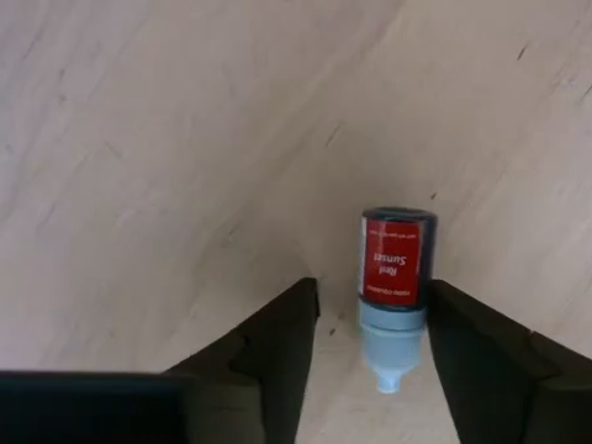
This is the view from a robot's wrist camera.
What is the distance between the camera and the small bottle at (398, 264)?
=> 8.3 cm
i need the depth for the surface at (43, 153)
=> 8.6 cm
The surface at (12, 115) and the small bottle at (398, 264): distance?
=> 8.4 cm
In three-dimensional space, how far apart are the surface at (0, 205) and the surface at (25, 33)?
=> 3.4 cm
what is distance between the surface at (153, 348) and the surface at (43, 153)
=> 4.8 cm
